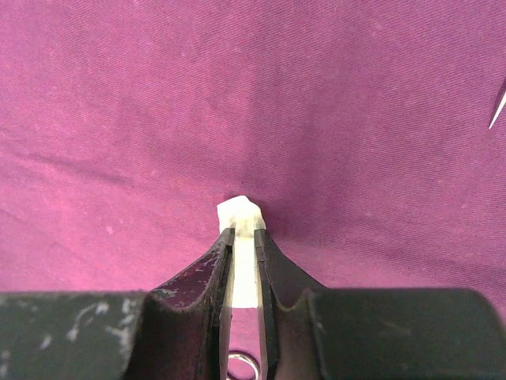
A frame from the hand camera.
Check whether the cloth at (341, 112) sits less than 5 inches away from the jaw tips. True or false?
=> true
